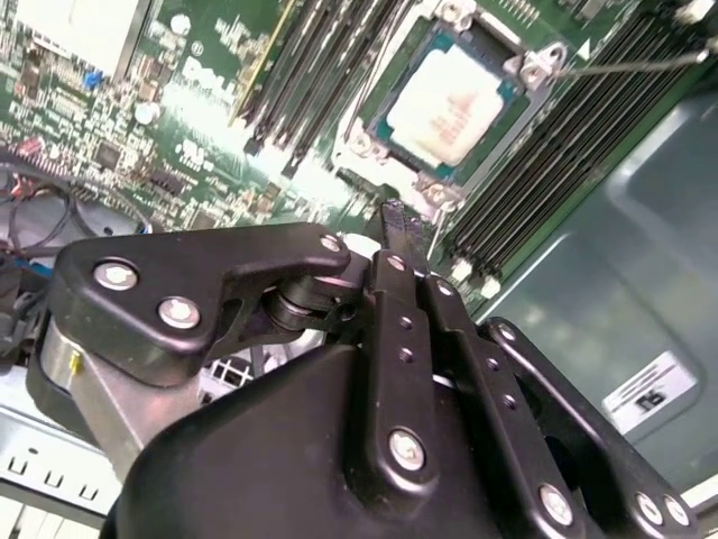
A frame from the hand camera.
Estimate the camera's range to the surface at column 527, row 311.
Around 23.2 cm.
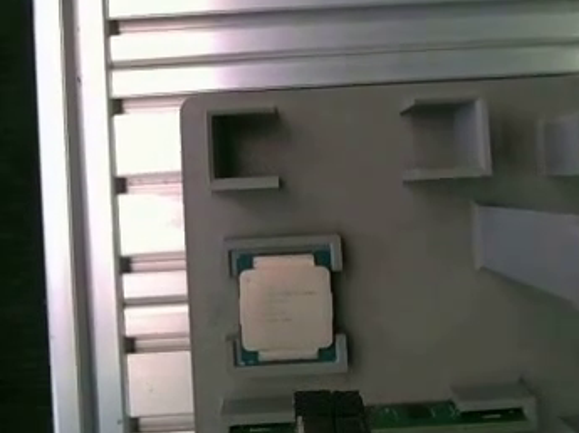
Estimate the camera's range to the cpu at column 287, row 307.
Around 31.6 cm.
